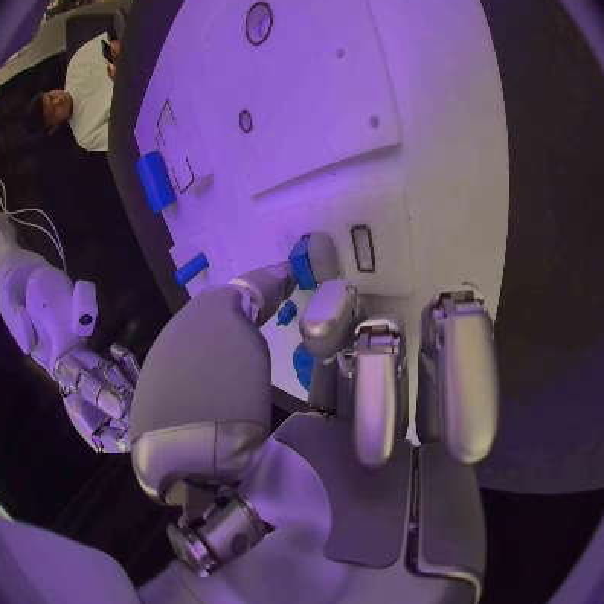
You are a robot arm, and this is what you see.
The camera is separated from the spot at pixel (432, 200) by 3.4 inches.
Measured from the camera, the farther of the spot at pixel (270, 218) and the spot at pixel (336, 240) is the spot at pixel (270, 218).
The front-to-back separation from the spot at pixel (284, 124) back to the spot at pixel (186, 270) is 4.0 inches.
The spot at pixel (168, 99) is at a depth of 4.8 inches.
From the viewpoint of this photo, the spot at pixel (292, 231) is 5.5 inches away.
